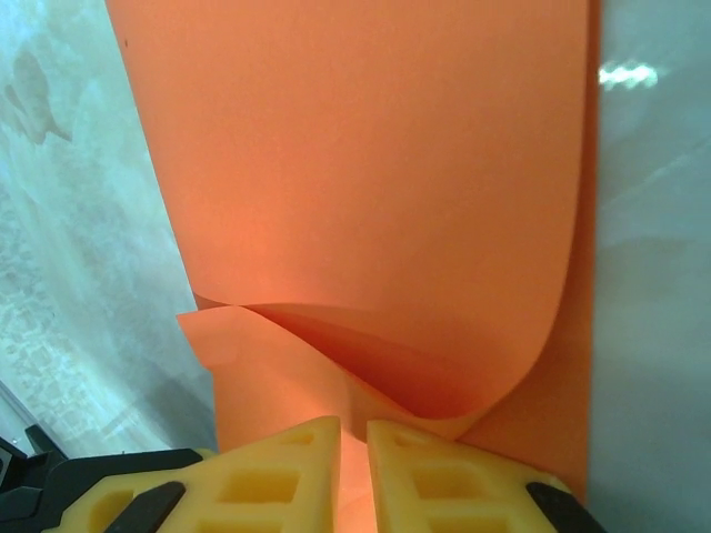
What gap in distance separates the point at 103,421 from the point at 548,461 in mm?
250

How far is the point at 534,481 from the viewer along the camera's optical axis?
0.207ft

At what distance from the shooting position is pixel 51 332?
0.781ft

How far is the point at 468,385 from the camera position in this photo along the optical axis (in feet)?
0.225

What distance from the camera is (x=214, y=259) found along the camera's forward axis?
3.92 inches

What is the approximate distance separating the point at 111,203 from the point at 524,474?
0.127 meters

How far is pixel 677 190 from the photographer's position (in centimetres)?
4.3

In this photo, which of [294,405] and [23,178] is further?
[23,178]

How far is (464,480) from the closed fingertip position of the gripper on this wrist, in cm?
2.9

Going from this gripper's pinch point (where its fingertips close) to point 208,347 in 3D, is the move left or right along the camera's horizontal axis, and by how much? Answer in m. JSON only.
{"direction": "left", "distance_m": 0.039}

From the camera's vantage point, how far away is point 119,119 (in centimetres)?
10.7

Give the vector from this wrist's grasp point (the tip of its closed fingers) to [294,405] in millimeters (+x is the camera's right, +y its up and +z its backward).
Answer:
(-14, 5, -4)

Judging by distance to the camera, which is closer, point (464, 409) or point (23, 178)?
point (464, 409)

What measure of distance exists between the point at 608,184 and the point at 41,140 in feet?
0.551

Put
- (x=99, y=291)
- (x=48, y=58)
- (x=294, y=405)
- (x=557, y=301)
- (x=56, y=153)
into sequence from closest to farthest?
(x=557, y=301), (x=294, y=405), (x=48, y=58), (x=56, y=153), (x=99, y=291)

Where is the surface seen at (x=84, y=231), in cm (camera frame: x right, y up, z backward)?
(-9.4, 1.4, -15.0)

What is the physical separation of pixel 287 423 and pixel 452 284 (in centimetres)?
5.9

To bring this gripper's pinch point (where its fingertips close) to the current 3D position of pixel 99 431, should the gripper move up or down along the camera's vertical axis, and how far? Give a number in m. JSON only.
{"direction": "down", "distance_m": 0.060}

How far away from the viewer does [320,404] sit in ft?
0.299

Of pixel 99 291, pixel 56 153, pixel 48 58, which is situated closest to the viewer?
pixel 48 58

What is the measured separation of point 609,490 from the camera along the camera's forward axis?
6.0 centimetres

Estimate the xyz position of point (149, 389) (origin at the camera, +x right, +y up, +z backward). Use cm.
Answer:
(-8.1, -4.6, -17.1)

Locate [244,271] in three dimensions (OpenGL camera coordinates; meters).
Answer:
(-0.024, 0.000, -0.094)

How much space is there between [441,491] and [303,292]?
4.3 cm

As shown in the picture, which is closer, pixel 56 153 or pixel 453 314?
pixel 453 314

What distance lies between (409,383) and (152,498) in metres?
0.043

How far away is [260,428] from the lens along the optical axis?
112mm
